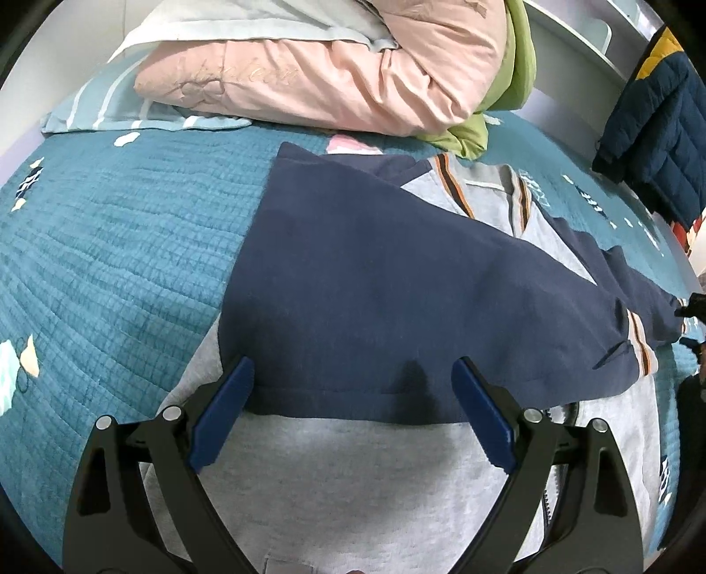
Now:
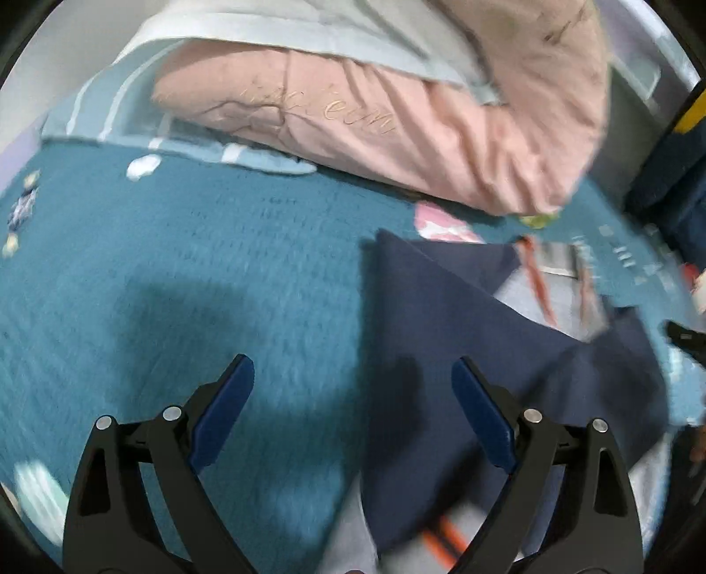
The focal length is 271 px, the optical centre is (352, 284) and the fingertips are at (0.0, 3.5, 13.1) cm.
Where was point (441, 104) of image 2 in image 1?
[336, 55]
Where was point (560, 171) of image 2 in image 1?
[449, 83]
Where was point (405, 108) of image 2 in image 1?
[307, 62]
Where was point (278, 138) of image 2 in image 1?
[222, 104]
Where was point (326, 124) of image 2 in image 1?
[251, 85]
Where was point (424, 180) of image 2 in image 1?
[329, 113]
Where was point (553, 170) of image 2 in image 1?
[442, 83]
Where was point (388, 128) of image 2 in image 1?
[295, 79]
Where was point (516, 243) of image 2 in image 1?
[429, 158]
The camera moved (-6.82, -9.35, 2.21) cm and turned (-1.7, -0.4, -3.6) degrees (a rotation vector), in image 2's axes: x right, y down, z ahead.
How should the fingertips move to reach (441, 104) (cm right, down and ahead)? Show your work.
In image 1: (336, 55)
Lens distortion: too large to triangulate
Depth ≈ 16.5 cm
Right of the camera ≈ 6.8 cm
Down from the camera ≈ -13.7 cm
From the fingertips = (right, down, depth) - fingertips = (6.8, -13.7, 16.5) - (0.0, 3.5, 13.1) = (6.8, -17.2, 3.4) cm
Between the fingers? no
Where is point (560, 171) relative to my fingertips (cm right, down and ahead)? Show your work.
In image 1: (449, 83)
Lens distortion: too large to triangulate
Depth ≈ 16.3 cm
Right of the camera ≈ 17.6 cm
Down from the camera ≈ -9.5 cm
From the fingertips = (right, down, depth) - fingertips = (17.6, -9.5, 16.3) - (0.0, 3.5, 13.1) = (17.6, -13.0, 3.2) cm
Between the fingers? no
